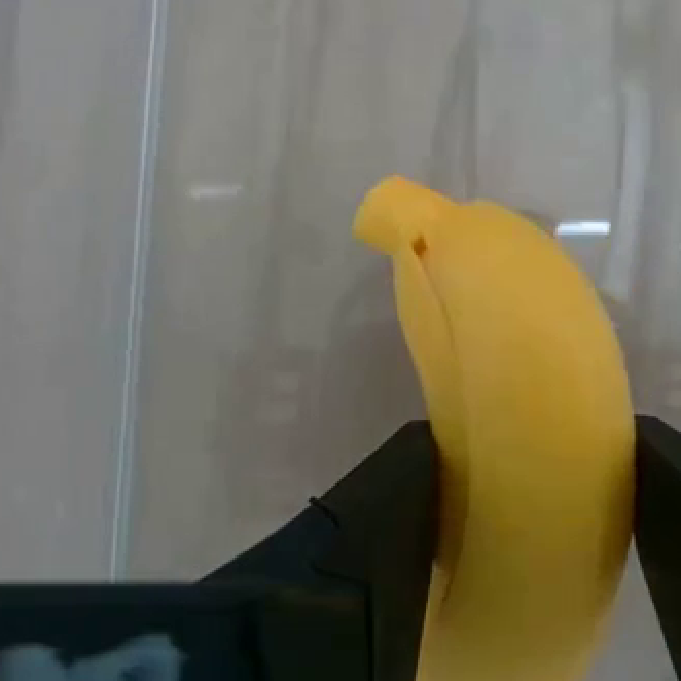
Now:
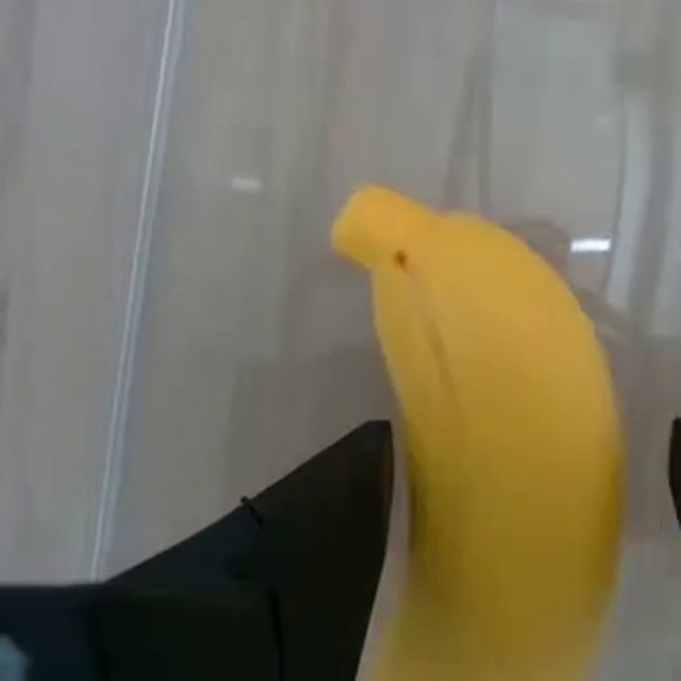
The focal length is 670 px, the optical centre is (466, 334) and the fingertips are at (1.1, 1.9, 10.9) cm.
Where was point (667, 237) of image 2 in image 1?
[666, 228]
